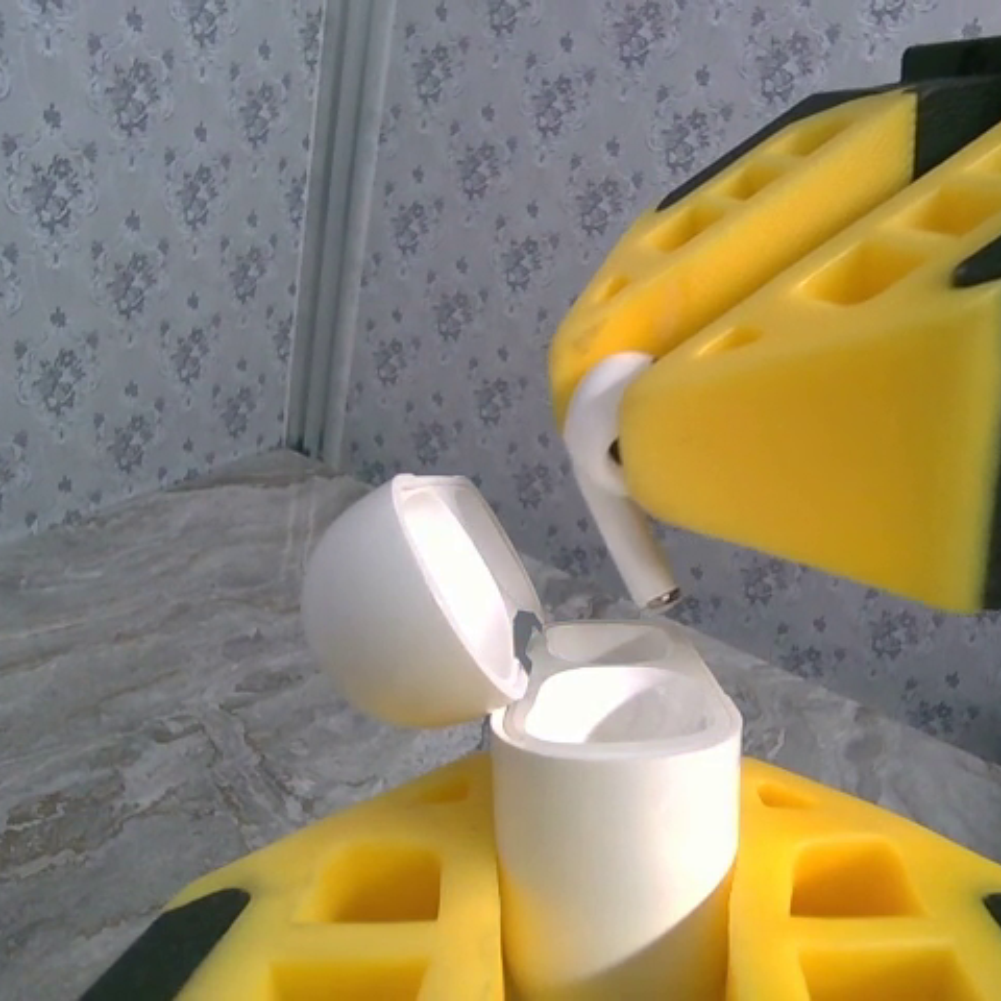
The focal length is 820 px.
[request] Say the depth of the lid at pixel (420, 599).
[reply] 2.7 in or so.
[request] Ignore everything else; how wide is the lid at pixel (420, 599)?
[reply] That'd be about 0.8 in.
